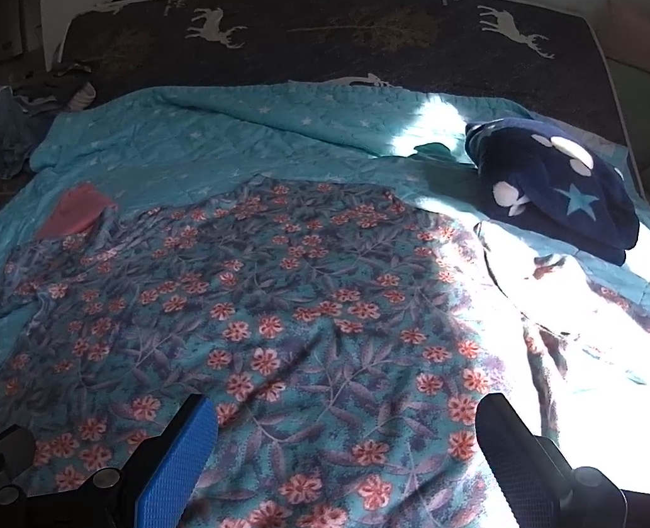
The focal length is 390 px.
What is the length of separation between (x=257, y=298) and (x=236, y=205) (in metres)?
0.188

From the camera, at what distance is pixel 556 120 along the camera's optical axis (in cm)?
84.2

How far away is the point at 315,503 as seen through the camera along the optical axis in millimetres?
158

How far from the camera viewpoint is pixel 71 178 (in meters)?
0.768

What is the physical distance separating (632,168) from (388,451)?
40.83 inches

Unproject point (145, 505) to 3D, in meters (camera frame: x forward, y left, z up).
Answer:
(0.063, 0.039, -0.049)

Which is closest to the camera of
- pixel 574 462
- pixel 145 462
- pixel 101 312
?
pixel 145 462

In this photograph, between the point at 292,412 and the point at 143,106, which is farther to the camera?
the point at 143,106

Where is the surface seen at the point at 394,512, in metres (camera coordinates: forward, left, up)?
(0.155, -0.032, -0.118)

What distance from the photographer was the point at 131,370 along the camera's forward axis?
0.229 meters

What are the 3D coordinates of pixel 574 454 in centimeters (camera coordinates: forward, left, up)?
(16.7, -14.1, -10.6)

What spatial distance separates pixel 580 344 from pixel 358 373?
16.5 centimetres

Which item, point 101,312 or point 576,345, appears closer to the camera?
point 576,345

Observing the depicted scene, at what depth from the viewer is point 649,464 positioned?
15.3 centimetres

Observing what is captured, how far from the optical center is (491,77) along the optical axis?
909 mm

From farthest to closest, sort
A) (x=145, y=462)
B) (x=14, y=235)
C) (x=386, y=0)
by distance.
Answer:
(x=386, y=0)
(x=14, y=235)
(x=145, y=462)

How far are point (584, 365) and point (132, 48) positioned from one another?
1.454 metres

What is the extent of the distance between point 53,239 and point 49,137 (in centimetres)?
77.1

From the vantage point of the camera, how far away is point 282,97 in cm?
87.3

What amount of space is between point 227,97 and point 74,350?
840 mm

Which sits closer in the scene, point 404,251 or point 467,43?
point 404,251

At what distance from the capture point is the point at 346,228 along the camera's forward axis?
38.5cm

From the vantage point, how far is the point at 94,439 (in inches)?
7.19
